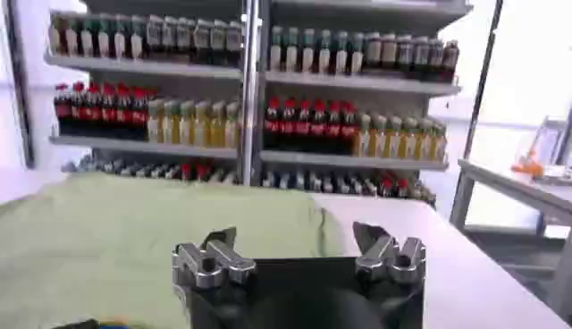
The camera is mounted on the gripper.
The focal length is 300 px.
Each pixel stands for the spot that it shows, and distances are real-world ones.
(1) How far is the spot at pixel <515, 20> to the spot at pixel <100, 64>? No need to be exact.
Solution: The spot at pixel <515, 20> and the spot at pixel <100, 64> are 2.2 metres apart.
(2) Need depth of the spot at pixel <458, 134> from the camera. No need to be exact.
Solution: The distance between the camera and the spot at pixel <458, 134> comes out to 2.0 metres.
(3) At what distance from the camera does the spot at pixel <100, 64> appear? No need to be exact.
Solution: The distance between the camera and the spot at pixel <100, 64> comes out to 0.9 metres.
